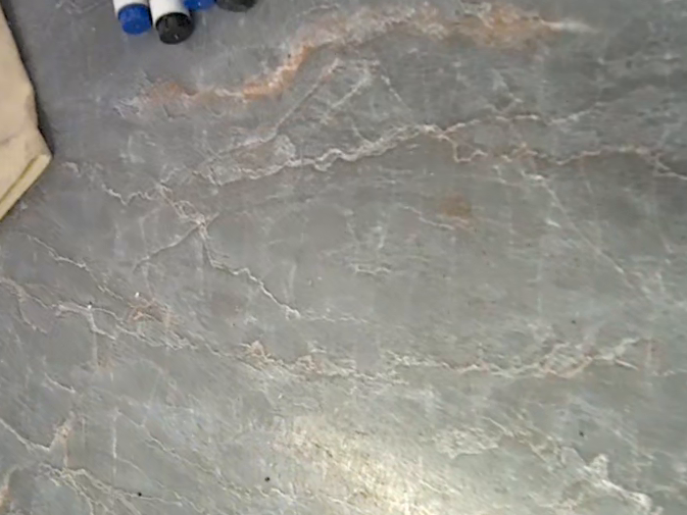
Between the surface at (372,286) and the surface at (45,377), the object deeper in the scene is the surface at (45,377).
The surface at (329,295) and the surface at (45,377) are 0.17 m apart.
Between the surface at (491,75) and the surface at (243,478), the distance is 0.16 m.
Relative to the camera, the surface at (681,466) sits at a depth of 0.19 m.
